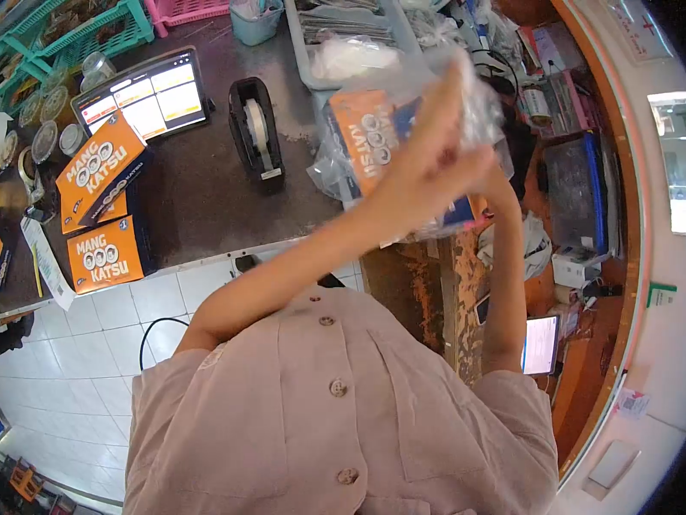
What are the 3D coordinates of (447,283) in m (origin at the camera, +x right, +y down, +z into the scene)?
(0.281, 0.069, 0.667)

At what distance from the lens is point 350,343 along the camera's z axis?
221 mm

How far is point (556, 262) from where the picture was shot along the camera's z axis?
30.58 inches

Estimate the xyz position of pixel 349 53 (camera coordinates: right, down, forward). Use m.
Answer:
(0.023, -0.395, 0.403)

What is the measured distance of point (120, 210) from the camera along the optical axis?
12.54 inches

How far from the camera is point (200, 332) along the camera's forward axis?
0.24m

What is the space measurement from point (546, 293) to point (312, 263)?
1029mm

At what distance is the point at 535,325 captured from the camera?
69.4cm

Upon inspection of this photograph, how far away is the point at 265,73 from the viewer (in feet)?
1.45

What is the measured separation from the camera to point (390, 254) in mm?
1313

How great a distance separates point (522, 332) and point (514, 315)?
0.04 metres

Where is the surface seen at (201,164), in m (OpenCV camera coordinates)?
(-0.257, -0.172, 0.414)

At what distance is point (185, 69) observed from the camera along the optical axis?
0.29 metres

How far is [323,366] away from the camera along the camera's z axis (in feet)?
0.64
